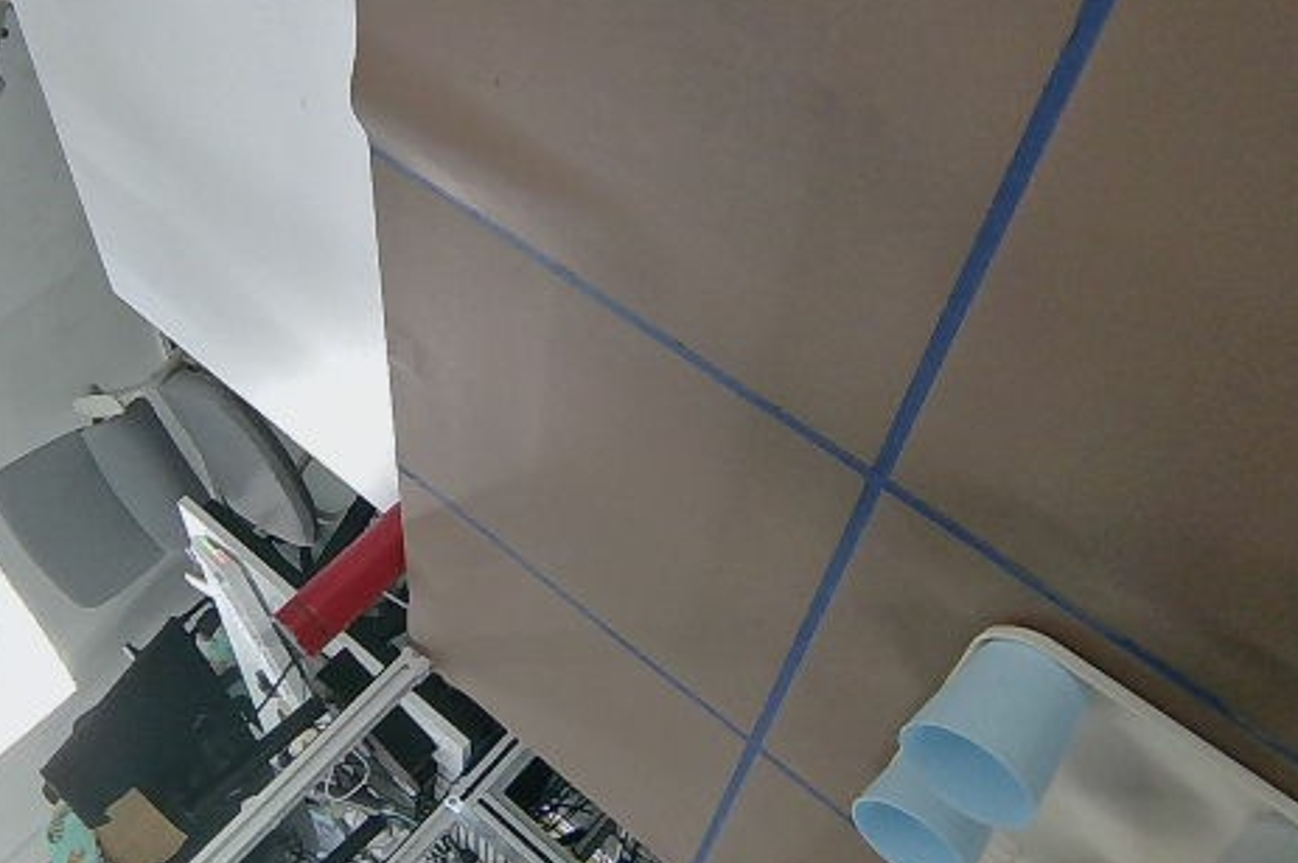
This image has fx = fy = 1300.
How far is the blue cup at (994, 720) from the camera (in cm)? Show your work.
Actual size ≈ 9.6 cm
Endpoints: (953, 804), (1031, 649)
Apparent size = sqrt((1031 - 953)^2 + (804 - 649)^2) = 174 px
Depth = focal length * actual size / apparent size = 1300 * 9.6 / 174 = 71.7 cm
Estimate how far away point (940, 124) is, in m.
0.544
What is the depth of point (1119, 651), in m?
0.669
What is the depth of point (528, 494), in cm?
104.7
